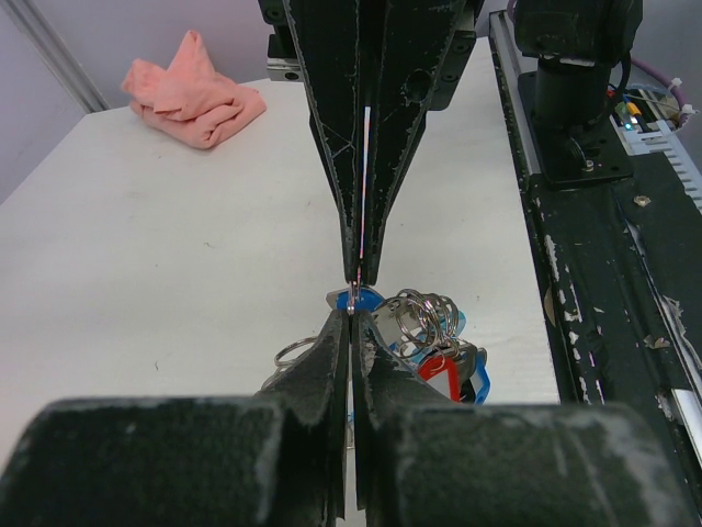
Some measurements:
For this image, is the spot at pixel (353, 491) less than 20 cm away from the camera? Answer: Yes.
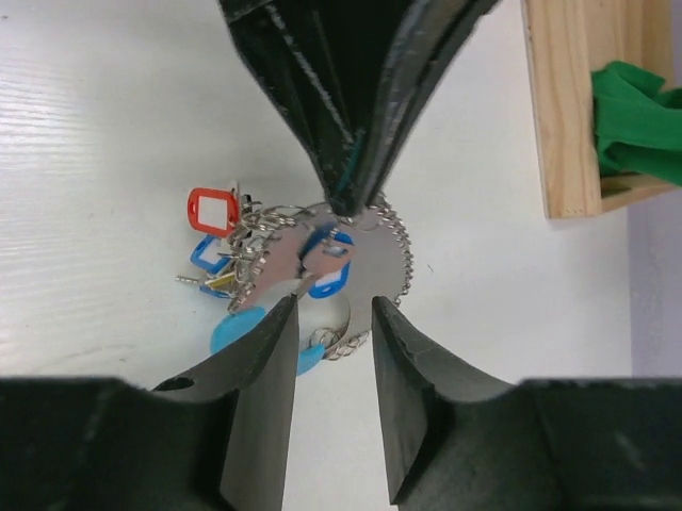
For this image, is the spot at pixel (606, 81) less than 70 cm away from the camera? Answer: Yes.
